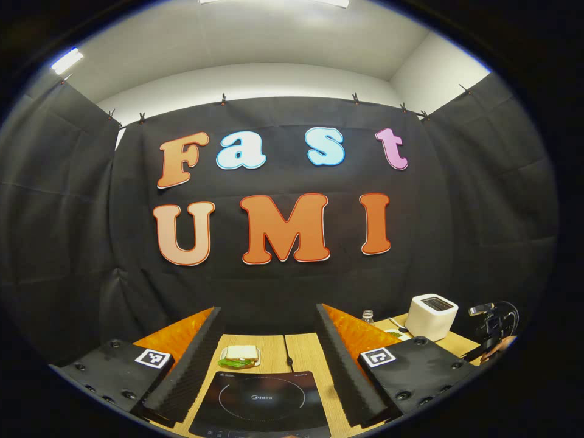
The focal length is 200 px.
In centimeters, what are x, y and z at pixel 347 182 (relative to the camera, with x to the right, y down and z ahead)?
(26.0, -19.0, 87.0)

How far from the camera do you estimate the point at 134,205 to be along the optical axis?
0.763m

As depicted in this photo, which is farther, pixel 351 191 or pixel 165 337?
pixel 351 191

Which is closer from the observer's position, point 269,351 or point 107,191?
point 269,351

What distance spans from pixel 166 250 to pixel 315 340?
79.7 cm

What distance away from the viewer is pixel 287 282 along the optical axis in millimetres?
773

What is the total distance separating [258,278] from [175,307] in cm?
47.1

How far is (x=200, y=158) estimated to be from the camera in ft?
2.801

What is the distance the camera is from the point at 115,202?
2.321 feet

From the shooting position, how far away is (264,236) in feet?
2.595

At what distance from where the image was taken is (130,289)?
649 mm

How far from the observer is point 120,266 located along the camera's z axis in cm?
64.8

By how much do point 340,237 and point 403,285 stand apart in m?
0.447

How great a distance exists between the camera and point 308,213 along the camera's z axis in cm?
82.2

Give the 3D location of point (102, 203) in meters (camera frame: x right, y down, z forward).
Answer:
(-0.970, -0.099, 0.643)

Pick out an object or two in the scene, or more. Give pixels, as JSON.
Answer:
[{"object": "induction cooktop", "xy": [261, 398]}, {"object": "toaster", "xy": [432, 317]}]

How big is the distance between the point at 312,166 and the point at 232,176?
376mm
